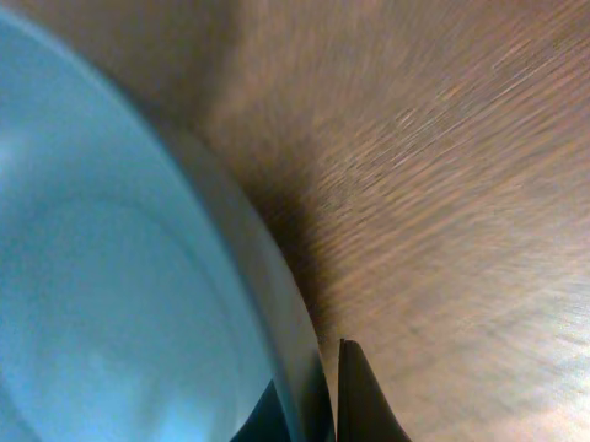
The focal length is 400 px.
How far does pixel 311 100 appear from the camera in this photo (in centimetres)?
13.4

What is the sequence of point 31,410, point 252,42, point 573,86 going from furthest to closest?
point 31,410
point 252,42
point 573,86

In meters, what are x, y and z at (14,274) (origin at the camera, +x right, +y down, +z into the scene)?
(-0.111, 0.021, 0.162)

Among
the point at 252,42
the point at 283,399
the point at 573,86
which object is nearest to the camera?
the point at 283,399

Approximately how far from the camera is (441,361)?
12.3cm

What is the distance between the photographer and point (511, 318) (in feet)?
0.38

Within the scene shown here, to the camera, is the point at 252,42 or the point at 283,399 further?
the point at 252,42

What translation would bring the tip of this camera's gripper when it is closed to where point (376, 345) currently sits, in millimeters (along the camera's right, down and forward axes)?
(22, 6, 34)

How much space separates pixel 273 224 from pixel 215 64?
0.06 meters

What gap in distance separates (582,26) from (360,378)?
11.7cm

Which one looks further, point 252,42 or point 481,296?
point 252,42

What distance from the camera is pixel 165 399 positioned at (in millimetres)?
148

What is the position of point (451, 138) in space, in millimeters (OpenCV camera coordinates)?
(49, -26, 121)

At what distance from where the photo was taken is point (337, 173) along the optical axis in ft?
0.43

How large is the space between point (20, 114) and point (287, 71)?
0.09 metres

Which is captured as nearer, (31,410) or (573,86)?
(573,86)

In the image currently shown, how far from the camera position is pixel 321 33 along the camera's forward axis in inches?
5.21

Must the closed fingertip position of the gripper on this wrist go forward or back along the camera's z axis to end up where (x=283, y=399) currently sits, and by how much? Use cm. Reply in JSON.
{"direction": "back", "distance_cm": 2.7}

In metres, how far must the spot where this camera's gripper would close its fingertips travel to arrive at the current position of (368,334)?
0.04

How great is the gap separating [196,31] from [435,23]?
0.275ft

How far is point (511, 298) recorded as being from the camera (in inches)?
4.60

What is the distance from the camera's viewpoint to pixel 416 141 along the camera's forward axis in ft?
0.41

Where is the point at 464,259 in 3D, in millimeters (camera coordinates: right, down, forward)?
(52, 12, 121)

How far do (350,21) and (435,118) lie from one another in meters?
0.04

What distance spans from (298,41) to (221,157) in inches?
1.89

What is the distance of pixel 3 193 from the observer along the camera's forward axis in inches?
6.11

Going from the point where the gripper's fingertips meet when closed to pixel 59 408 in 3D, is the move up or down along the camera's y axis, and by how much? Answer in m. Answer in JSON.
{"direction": "down", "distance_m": 0.039}
